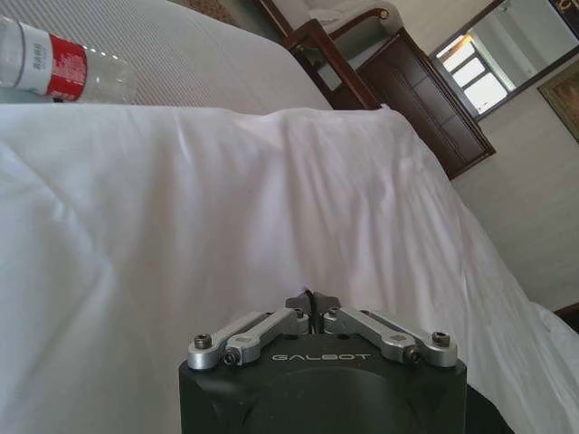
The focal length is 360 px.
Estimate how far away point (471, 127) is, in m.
2.666
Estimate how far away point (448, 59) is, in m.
2.965
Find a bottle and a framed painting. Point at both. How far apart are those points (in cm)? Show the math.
Bottle: pixel (42, 63), depth ≈ 34.6 cm
Framed painting: pixel (559, 90), depth ≈ 277.3 cm
Offset in the image plane ≈ 250.2 cm
Depth offset = 277.3 - 34.6 = 242.7 cm
Distance = sqrt(offset in the image plane^2 + depth offset^2) = sqrt(250.2^2 + 242.7^2) = 348.6 cm
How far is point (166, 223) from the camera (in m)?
0.175
